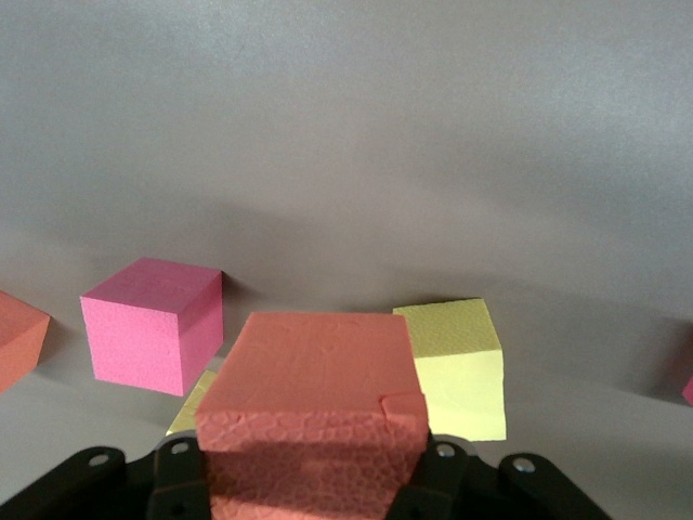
[request] Who's closer to the camera, the point at x=297, y=224 or the point at x=259, y=490?
[reply] The point at x=259, y=490
[request] Who's closer to the camera, the point at x=373, y=393 or the point at x=121, y=61?
[reply] The point at x=373, y=393
[request] Tell me how far it is between the point at x=259, y=490 and the point at x=676, y=255. Report lengths in meters. Roughly is fine.
[reply] About 0.27 m
[request] How far into the scene is the point at x=234, y=261, counting from the camera? Report lengths in meters. Roughly is fine.
[reply] About 0.28 m
[request] What is the depth value of the point at x=676, y=255? Report lengths in meters. Roughly is fine.
[reply] About 0.25 m
[request] i need the depth for the point at x=666, y=367
Report lengths in meters. Roughly is fine.
[reply] About 0.28 m
[request] Q: distance between the point at x=121, y=61 and the point at x=373, y=393? Report lengths in meters. Roughly is fine.
[reply] About 0.24 m
[request] How far apart are the point at x=666, y=367 and the point at x=297, y=224 in real space, point to point? Report lengths in meters. Roughly is fine.
[reply] About 0.26 m
